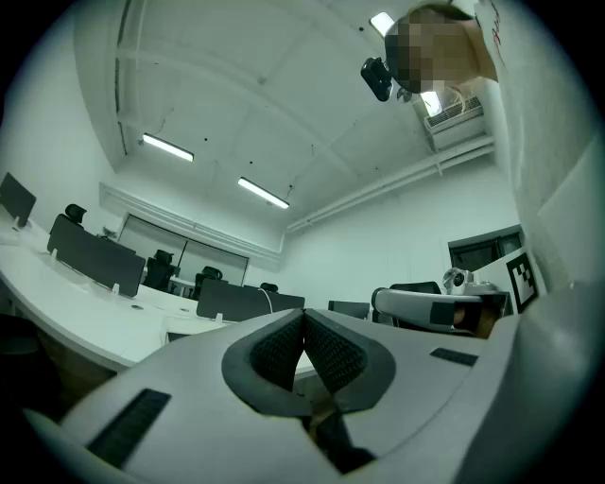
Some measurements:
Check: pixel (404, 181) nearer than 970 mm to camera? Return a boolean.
False
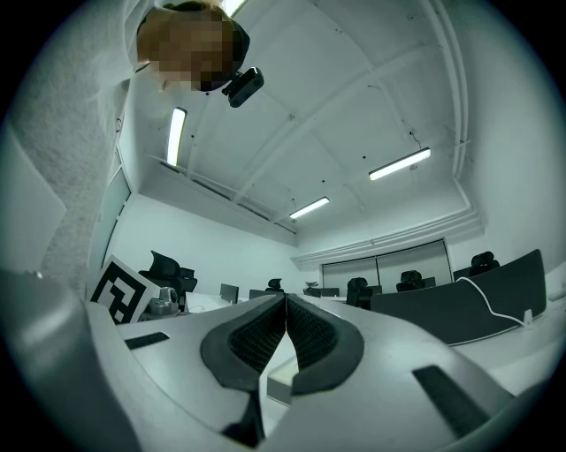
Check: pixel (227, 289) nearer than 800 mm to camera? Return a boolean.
False
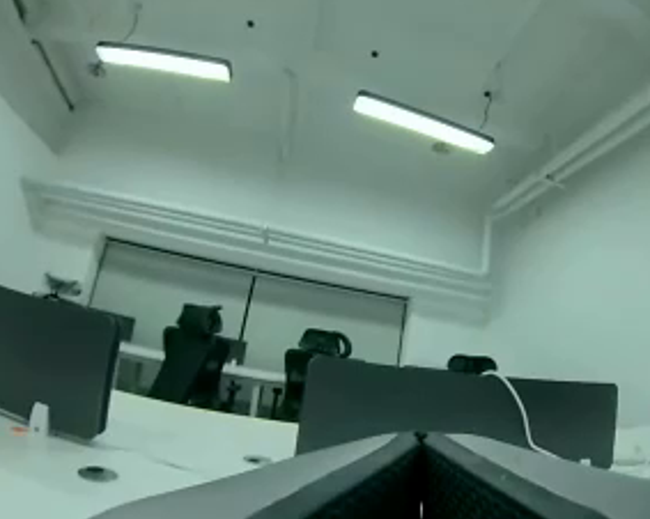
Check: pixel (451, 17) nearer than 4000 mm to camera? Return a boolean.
True
